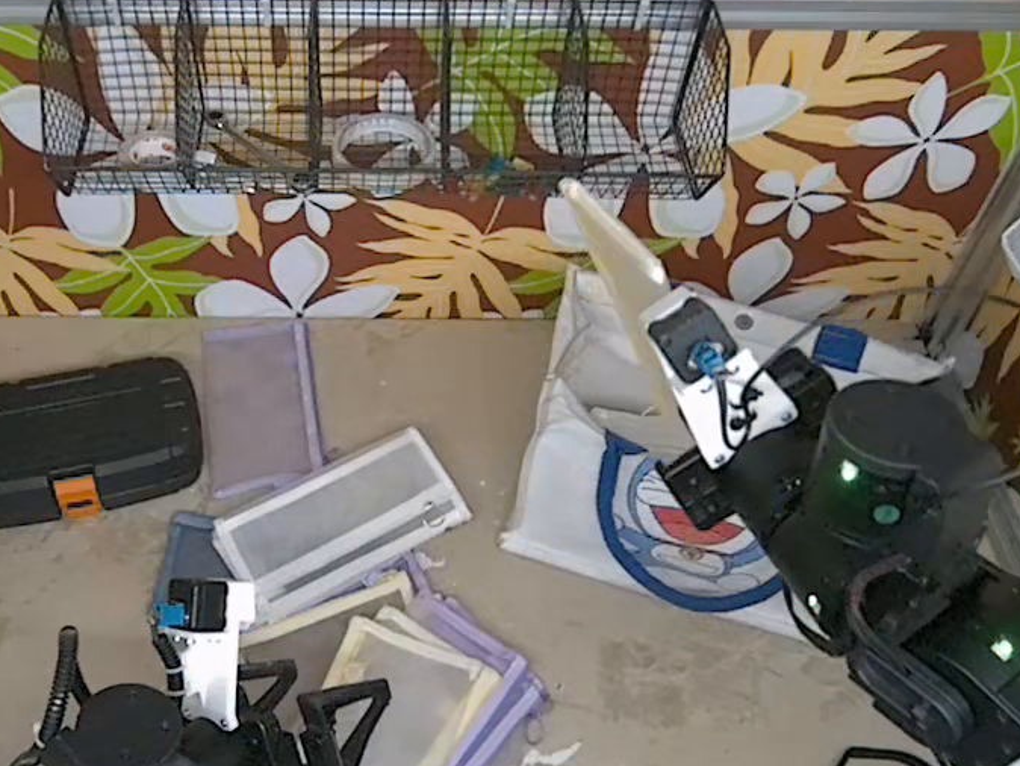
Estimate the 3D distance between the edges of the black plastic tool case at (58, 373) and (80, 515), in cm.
15.2
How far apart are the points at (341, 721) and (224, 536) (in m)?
0.194
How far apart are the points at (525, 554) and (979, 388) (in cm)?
58.2
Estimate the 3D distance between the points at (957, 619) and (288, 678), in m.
0.442
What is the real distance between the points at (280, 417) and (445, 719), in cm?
37.3
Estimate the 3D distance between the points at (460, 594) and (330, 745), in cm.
36.8
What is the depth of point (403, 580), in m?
1.007
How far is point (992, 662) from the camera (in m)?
0.474
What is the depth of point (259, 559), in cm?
101.9
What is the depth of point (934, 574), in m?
0.477
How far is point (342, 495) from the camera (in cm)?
105.2
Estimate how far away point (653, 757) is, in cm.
92.5
